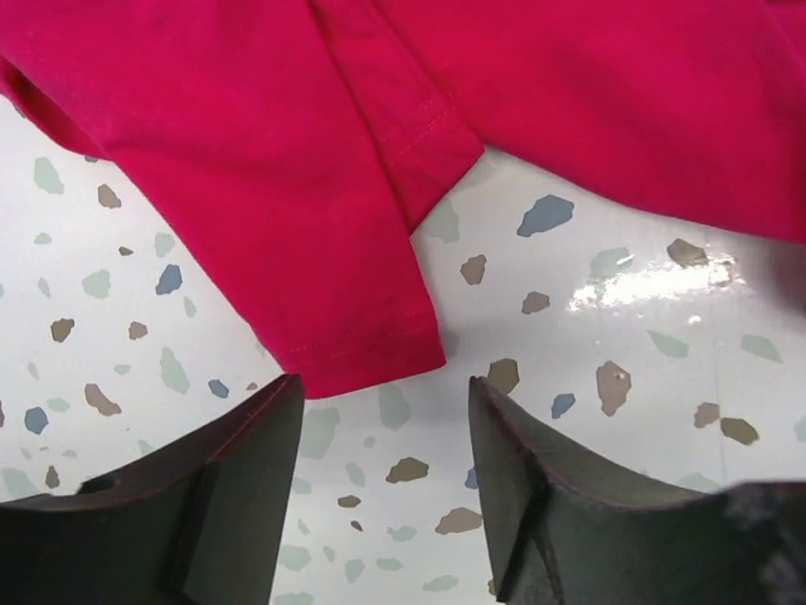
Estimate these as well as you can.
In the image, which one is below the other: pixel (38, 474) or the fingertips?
pixel (38, 474)

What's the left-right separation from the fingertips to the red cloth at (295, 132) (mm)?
left by 28

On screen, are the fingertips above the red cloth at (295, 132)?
no

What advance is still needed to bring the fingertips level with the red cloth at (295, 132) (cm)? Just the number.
6.2

